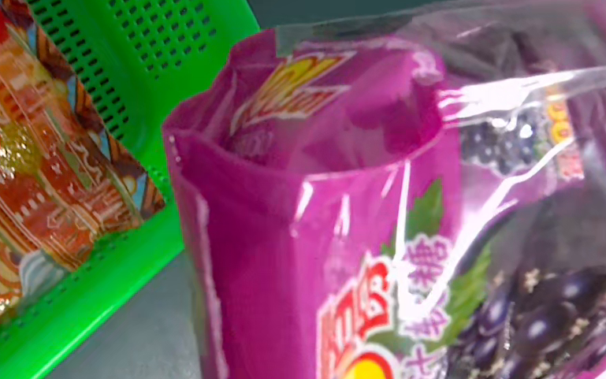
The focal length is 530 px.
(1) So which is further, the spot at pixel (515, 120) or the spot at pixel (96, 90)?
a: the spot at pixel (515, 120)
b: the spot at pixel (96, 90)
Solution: b
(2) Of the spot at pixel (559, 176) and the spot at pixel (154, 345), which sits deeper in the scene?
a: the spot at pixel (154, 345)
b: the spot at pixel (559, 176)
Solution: a
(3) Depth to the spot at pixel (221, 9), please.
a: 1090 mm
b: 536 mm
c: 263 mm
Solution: c
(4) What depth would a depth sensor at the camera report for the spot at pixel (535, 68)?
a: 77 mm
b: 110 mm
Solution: b
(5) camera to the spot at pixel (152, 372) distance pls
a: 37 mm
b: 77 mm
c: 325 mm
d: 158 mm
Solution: c
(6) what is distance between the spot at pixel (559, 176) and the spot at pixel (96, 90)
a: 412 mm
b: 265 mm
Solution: b
